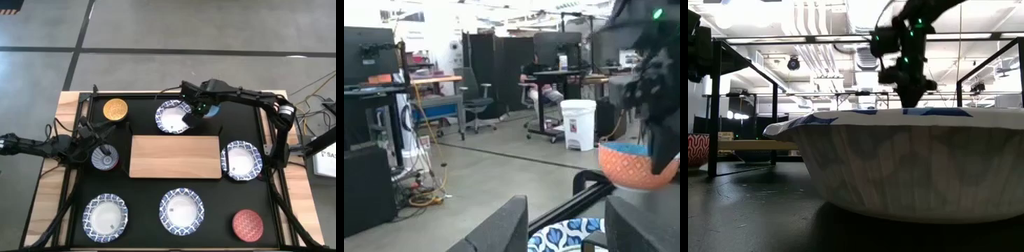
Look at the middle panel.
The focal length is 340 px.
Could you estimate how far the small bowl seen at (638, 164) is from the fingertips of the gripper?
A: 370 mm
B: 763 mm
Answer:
A
